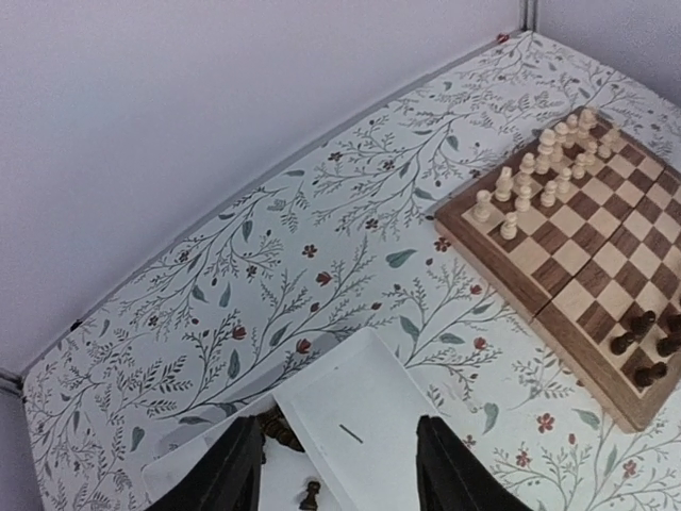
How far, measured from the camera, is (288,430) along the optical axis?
28.7cm

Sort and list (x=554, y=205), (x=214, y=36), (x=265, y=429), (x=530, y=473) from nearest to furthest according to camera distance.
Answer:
1. (x=530, y=473)
2. (x=265, y=429)
3. (x=554, y=205)
4. (x=214, y=36)

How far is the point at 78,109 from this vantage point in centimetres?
30.2

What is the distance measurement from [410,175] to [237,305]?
24.9 cm

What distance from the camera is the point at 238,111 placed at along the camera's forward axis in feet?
1.392

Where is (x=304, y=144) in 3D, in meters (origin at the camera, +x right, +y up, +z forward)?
(-0.047, 0.154, 0.512)

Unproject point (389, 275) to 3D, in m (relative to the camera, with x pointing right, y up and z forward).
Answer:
(0.052, -0.025, 0.357)

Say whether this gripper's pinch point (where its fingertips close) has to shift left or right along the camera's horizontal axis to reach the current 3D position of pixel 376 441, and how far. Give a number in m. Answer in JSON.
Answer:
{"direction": "right", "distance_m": 0.032}

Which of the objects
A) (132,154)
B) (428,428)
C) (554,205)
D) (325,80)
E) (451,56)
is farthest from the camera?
(451,56)

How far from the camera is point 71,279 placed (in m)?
0.418

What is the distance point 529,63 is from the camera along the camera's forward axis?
494 mm

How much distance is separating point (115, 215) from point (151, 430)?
0.882 feet

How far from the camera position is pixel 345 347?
0.302 m

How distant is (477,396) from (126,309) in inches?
16.82

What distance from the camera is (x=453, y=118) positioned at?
0.457m

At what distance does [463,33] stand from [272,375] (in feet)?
1.999

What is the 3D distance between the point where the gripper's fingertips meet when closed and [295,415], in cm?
22.6

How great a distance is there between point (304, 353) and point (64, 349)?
0.380 meters

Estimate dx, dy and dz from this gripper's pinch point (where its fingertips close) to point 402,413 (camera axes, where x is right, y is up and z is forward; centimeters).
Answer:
(5.5, -8.6, 18.9)

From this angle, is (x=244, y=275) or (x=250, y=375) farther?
(x=244, y=275)

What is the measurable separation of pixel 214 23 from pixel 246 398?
39.7 centimetres

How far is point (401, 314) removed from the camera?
1.091ft

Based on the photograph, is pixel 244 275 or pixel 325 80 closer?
pixel 244 275

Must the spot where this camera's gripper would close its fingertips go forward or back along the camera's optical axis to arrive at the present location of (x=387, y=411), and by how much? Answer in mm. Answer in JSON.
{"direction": "forward", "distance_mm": 192}

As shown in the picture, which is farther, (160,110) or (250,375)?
(160,110)

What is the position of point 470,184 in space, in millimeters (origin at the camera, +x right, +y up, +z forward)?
(153, 75, 392)

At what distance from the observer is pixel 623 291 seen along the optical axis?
0.257 m
